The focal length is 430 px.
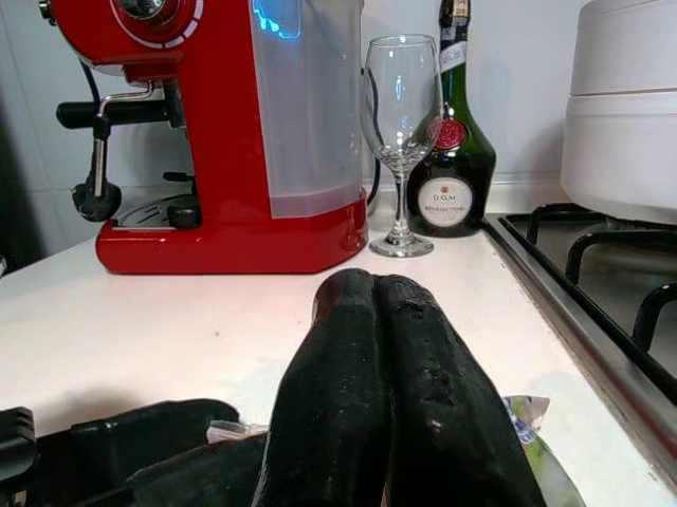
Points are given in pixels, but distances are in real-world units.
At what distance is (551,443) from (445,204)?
292mm

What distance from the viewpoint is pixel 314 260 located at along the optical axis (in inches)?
14.59

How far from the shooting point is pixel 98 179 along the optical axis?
15.71 inches

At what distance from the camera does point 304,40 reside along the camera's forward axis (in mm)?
324

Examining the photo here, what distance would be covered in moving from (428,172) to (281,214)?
16.0cm

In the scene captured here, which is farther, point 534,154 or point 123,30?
point 534,154

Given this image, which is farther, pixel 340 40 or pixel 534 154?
pixel 534 154

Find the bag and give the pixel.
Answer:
(529, 424)

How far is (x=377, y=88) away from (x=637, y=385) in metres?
0.30

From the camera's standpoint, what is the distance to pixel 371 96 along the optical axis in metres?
0.39

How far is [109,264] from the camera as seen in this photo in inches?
15.52

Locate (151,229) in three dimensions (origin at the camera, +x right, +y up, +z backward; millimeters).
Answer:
(-172, 17, -399)

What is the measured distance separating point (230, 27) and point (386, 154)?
0.563 feet

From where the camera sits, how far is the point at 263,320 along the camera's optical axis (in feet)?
0.97

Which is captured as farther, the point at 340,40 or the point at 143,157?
the point at 143,157

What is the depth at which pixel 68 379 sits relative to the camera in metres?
0.23

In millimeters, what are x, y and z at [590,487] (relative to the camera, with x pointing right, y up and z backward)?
(89, -83, -145)

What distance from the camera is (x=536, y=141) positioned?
0.49m
